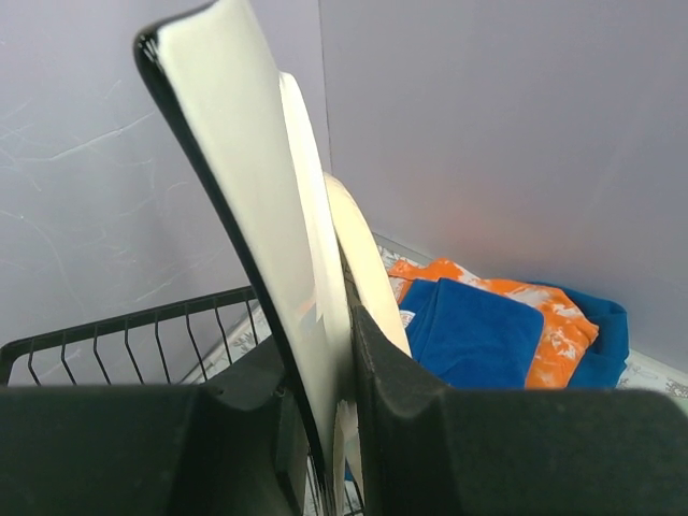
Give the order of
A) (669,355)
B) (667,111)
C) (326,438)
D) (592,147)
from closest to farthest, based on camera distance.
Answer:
1. (326,438)
2. (667,111)
3. (592,147)
4. (669,355)

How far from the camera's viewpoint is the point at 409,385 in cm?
7.7

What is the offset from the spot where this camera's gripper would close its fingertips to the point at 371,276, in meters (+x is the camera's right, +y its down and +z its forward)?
(0.013, -0.013, -0.012)

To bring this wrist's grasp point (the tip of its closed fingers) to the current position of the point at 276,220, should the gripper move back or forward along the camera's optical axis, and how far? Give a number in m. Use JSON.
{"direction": "back", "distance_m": 0.069}

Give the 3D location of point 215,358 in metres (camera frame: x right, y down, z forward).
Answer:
(-0.171, 0.137, 0.599)

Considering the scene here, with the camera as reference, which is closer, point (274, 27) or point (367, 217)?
point (274, 27)

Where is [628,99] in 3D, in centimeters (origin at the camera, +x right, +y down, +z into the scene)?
(28.0, -15.5, 39.8)

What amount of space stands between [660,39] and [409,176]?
321mm

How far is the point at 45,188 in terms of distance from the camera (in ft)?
1.142

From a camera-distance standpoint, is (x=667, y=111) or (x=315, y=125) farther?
(x=315, y=125)

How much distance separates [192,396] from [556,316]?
22.14 inches

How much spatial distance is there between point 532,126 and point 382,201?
27.0 cm

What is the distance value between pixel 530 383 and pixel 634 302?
18.4 centimetres

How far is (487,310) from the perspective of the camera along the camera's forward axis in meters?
0.504

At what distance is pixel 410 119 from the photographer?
0.559 metres

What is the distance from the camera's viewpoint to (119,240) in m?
0.427

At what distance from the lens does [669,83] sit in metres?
0.373

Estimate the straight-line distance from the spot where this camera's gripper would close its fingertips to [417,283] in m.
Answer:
0.424

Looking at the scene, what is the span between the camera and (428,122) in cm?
54.4

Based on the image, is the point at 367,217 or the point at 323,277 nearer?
the point at 323,277

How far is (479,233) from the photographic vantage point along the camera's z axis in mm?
607

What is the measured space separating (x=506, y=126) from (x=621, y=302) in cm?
27.3

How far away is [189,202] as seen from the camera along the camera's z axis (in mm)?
484

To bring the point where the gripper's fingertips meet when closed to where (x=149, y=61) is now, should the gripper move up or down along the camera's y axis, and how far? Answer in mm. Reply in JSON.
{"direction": "up", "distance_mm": 41}

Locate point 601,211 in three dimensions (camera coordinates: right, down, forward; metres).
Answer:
(0.306, -0.058, 0.480)

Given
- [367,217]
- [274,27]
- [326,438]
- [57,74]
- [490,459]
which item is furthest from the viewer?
[367,217]

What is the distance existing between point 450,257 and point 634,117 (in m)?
0.316
